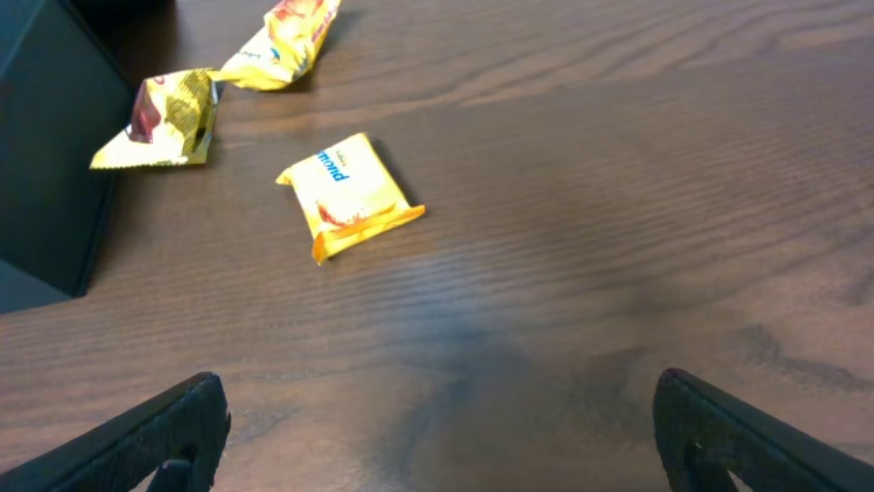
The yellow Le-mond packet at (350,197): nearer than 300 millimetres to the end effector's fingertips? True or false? true
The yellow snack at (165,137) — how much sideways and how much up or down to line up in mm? left by 159 millimetres; up by 21 millimetres
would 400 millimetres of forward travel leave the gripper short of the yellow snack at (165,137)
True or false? false
